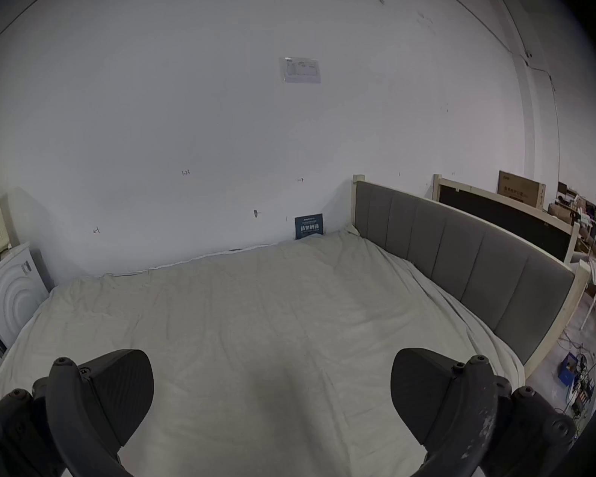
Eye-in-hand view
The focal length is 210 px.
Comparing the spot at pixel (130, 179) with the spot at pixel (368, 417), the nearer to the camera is the spot at pixel (368, 417).
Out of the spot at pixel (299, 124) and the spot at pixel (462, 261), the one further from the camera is the spot at pixel (299, 124).
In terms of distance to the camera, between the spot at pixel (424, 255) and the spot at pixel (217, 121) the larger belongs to the spot at pixel (217, 121).
